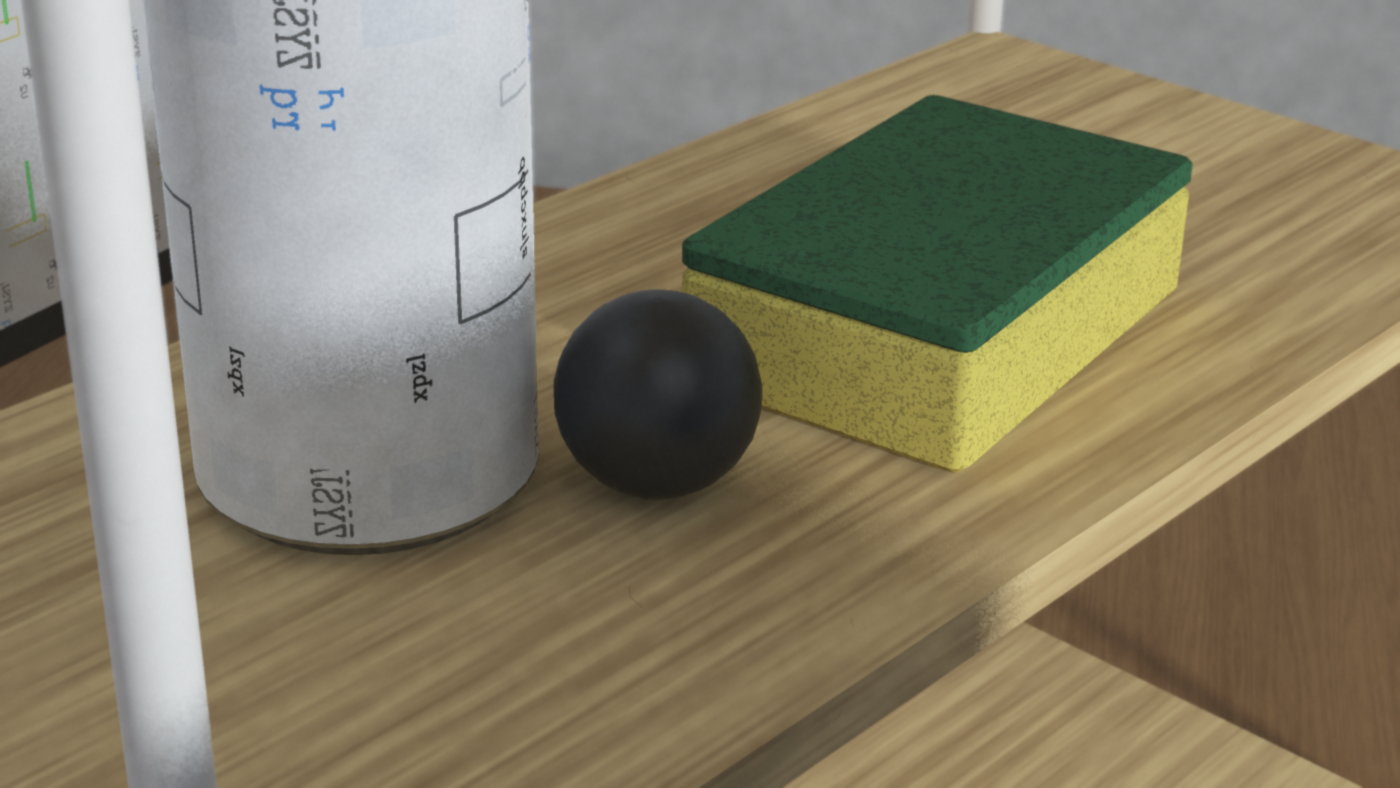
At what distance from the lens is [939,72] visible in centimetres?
63.6

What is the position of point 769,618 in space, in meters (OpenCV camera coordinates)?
(0.012, 0.040, 0.393)

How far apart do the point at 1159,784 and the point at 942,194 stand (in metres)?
0.266

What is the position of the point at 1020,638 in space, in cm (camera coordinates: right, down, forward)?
(10.6, 8.1, 73.6)

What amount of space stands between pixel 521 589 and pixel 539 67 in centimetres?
228.0

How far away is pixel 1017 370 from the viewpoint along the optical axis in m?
0.443

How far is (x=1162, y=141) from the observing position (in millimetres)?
592

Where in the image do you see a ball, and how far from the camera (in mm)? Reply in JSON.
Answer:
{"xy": [657, 394], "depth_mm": 403}

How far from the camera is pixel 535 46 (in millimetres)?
2622

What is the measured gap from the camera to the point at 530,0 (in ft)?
8.512

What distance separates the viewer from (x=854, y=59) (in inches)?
104.32

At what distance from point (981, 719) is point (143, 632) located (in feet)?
1.571

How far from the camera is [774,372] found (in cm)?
45.2

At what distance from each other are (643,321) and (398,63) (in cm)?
7.3

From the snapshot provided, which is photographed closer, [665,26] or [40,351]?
[40,351]

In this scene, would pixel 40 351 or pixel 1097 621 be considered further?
pixel 40 351

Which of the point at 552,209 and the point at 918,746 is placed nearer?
the point at 552,209

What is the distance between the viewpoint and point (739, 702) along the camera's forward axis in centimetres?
37.1
